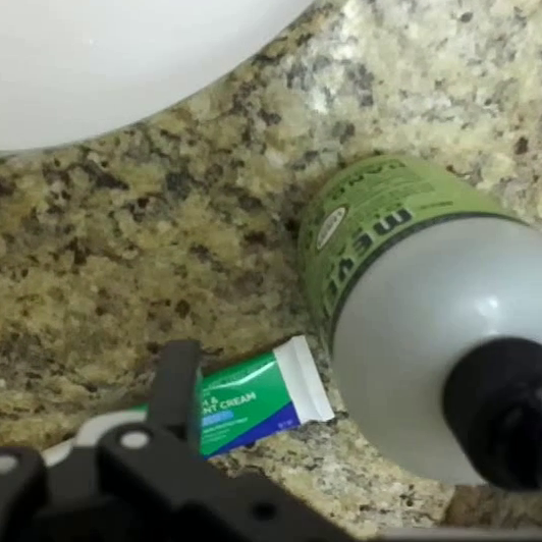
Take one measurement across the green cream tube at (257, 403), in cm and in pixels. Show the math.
Real size: about 3.2 cm
Edge pixels: (244, 362), (267, 435)
Size in the image = sqrt((267 - 244)^2 + (435 - 362)^2) = 77 px
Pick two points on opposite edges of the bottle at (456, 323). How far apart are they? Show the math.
Real size: about 6.3 cm
Edge pixels: (375, 444), (524, 224)
Size in the image = sqrt((524 - 375)^2 + (444 - 224)^2) = 266 px
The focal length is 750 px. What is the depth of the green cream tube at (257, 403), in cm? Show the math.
Depth = focal length * real size / size in the image = 750 * 3.2 / 77 = 31.2 cm
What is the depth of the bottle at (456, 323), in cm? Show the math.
Depth = focal length * real size / size in the image = 750 * 6.3 / 266 = 17.8 cm
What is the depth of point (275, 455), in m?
0.31
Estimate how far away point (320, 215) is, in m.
0.24
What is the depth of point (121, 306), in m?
0.29
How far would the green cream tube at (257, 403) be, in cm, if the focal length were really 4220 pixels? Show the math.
Depth = focal length * real size / size in the image = 4220 * 3.2 / 77 = 175.4 cm
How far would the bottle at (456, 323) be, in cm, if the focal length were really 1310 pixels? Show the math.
Depth = focal length * real size / size in the image = 1310 * 6.3 / 266 = 31.0 cm
